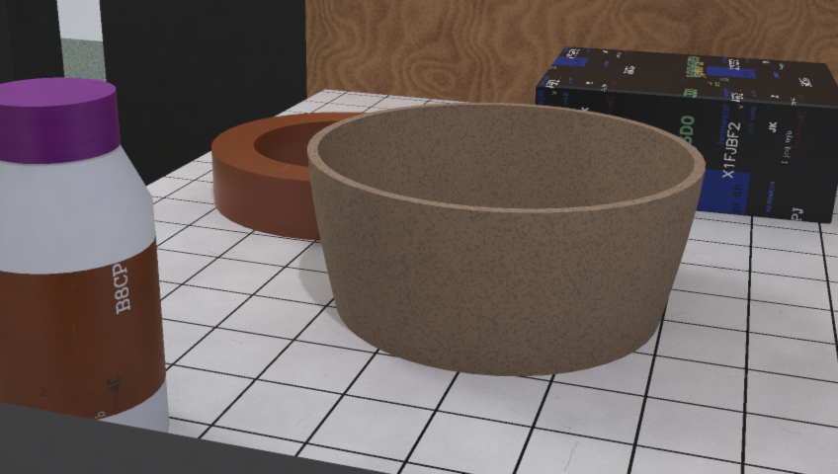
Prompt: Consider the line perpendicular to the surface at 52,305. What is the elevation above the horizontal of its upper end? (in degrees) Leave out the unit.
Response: 0

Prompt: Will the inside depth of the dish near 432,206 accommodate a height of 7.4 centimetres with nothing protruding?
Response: No.

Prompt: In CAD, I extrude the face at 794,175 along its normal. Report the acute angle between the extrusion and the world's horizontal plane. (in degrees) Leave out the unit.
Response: 0

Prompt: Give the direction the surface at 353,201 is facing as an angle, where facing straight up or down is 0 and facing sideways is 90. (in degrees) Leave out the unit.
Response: 86

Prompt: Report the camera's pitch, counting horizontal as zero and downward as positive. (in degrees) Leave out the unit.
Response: 21

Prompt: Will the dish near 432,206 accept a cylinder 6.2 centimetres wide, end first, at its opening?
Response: Yes.

